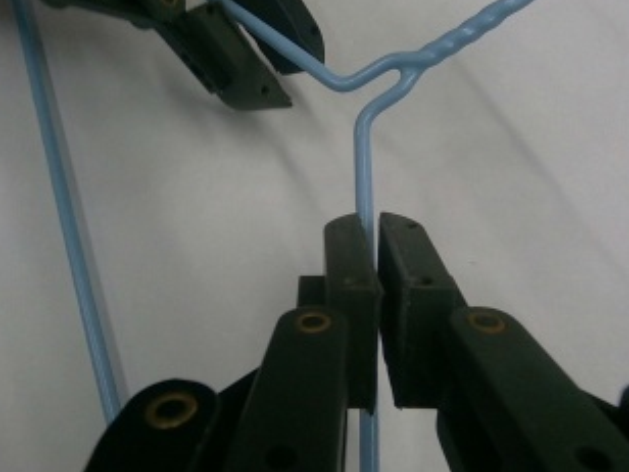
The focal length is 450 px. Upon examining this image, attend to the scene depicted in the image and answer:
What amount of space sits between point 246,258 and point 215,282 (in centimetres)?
1.3

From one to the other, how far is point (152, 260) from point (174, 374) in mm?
37

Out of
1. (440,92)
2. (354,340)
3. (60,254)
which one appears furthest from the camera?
(440,92)

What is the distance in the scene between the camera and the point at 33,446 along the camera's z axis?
12.8cm

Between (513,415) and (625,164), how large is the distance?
15.5 cm

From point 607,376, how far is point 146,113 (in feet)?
0.592

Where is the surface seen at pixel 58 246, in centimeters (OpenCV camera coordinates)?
(-8.4, 0.3, 14.8)

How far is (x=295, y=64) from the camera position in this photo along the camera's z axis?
0.148m

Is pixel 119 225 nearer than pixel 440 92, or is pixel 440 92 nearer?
pixel 119 225

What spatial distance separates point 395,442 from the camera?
0.125 meters

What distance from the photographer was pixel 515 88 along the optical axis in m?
0.172

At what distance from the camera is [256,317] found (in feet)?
0.462

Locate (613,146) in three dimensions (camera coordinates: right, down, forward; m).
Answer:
(0.114, -0.034, 0.164)

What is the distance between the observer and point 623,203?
0.512ft

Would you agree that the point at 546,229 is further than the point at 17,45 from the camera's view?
No

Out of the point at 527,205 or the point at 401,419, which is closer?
the point at 401,419

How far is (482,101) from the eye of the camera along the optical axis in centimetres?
17.0

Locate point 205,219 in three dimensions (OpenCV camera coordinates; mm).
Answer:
(-37, -6, 152)

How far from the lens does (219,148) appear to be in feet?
0.528

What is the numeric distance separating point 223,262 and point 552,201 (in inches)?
4.62

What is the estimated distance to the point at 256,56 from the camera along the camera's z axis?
13.5 cm

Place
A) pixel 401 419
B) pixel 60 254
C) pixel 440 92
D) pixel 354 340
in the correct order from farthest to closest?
pixel 440 92 → pixel 60 254 → pixel 401 419 → pixel 354 340

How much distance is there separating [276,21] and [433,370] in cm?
11.8
